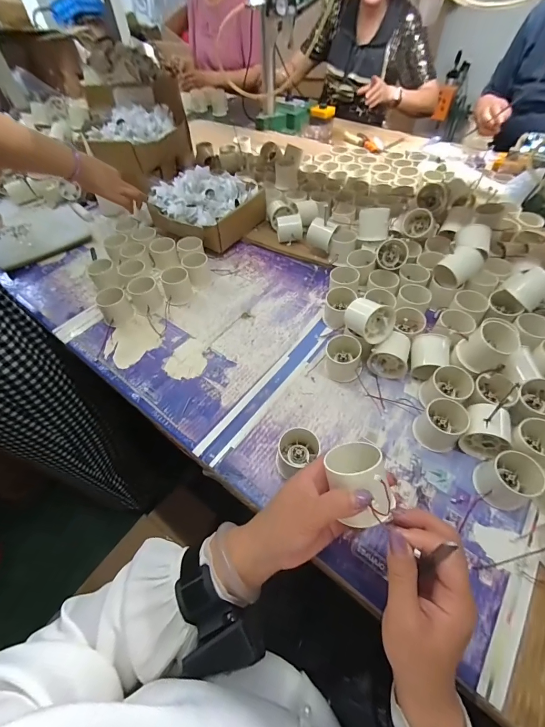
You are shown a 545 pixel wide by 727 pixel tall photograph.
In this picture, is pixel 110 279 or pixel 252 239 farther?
pixel 252 239

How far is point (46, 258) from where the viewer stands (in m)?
0.723

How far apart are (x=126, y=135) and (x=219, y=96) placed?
0.814 meters

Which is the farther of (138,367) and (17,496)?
(17,496)

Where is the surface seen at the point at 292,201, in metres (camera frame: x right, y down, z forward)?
(0.045, -0.374, 0.742)

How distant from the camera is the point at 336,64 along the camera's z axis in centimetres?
130.4

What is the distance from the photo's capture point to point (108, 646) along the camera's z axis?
27.6cm

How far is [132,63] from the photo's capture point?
843 mm

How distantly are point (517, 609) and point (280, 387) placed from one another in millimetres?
360

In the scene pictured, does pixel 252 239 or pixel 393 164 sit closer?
pixel 252 239

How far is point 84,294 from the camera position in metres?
0.659

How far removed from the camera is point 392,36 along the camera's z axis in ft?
3.916

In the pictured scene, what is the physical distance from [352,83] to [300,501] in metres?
1.603

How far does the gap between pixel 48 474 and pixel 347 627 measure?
4.065 ft

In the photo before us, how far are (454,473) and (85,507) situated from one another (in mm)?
1389

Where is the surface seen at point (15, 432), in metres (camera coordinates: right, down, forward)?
(-0.523, 0.140, 0.656)

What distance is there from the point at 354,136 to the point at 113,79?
0.738 meters

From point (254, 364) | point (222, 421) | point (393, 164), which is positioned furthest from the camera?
point (393, 164)

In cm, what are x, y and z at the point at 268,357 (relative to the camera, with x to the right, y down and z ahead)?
(-0.7, -1.0, 53.6)

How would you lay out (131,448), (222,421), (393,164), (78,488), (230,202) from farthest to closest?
1. (78,488)
2. (131,448)
3. (393,164)
4. (230,202)
5. (222,421)

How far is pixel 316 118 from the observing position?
1.125 metres

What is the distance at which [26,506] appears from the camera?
113.9 centimetres

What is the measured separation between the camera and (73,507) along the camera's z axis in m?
1.261
